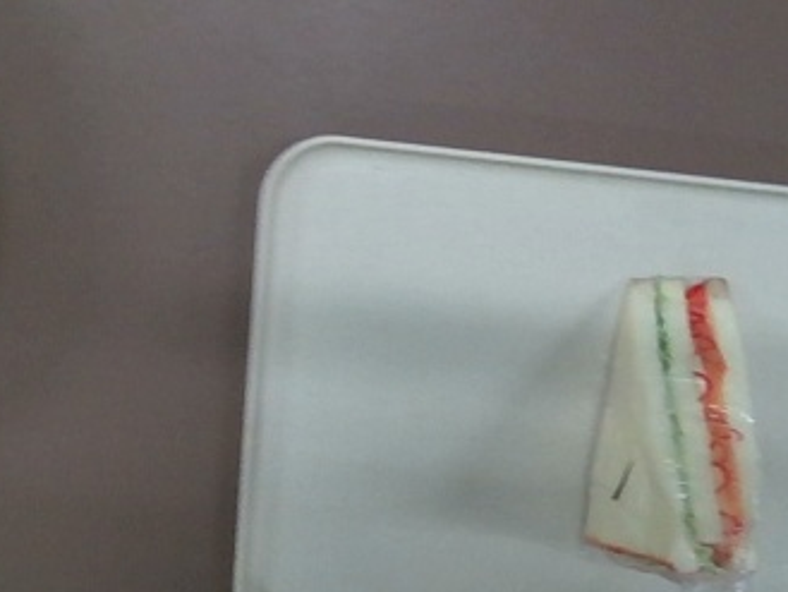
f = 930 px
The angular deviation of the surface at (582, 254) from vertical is 90°.
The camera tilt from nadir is 11°.
